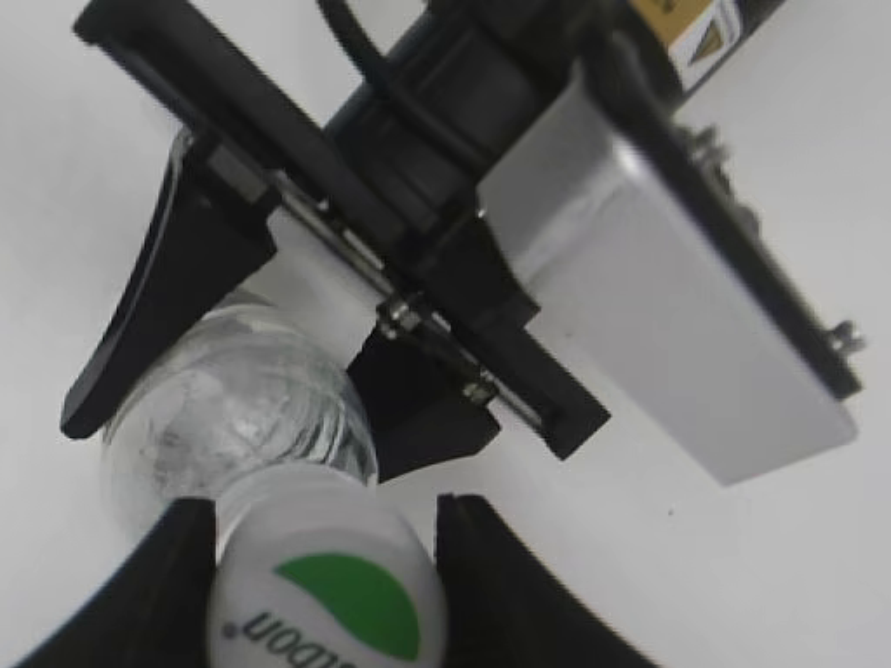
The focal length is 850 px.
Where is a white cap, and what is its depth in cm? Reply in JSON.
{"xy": [328, 604], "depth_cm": 10.6}
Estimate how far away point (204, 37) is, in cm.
16.0
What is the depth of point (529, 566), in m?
0.098
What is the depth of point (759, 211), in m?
0.335
